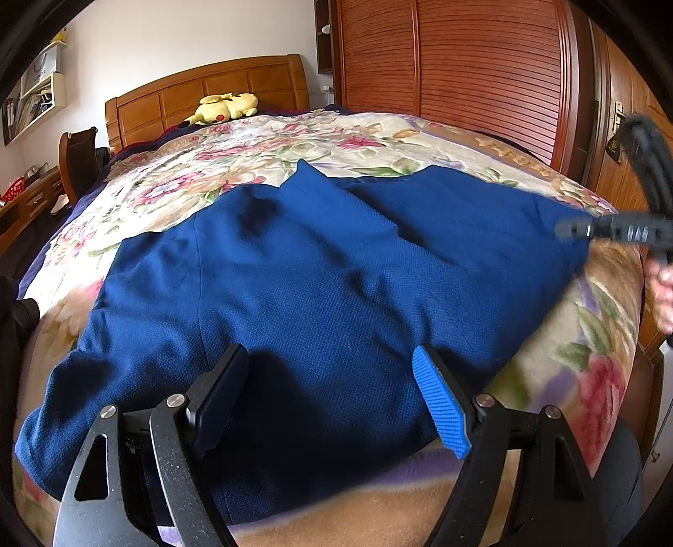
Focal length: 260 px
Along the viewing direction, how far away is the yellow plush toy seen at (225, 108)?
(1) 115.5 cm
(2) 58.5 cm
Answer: (1)
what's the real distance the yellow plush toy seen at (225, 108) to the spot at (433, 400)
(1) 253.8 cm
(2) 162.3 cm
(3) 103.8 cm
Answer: (2)
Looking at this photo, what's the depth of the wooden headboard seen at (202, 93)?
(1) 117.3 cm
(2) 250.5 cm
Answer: (1)
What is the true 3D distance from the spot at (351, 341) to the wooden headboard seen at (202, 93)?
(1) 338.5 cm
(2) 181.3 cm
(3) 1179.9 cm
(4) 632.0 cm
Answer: (2)
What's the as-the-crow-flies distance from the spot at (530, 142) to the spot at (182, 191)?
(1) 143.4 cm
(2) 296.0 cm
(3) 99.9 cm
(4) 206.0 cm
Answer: (3)
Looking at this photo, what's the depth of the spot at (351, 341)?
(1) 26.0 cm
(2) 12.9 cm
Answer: (2)
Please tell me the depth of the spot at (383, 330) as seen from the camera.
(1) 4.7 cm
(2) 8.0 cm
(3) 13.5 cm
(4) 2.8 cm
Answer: (3)
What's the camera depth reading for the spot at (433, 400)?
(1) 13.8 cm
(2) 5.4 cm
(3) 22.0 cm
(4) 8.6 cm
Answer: (4)
